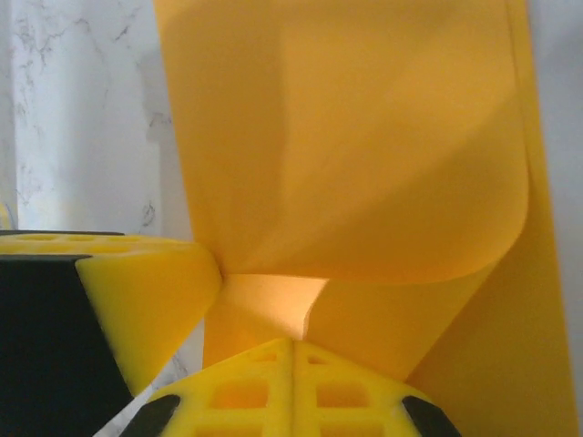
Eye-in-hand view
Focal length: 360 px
closest to lens, the spot at pixel (564, 117) or the spot at pixel (175, 142) ... The spot at pixel (564, 117)
the spot at pixel (43, 148) depth value ... 9.0 inches
depth reading for the spot at pixel (447, 313) ... 2.5 inches
the spot at pixel (247, 141) depth from viewpoint ... 3.8 inches
the spot at pixel (279, 316) depth value ... 3.7 inches
estimated depth of the spot at pixel (56, 346) ... 3.0 inches
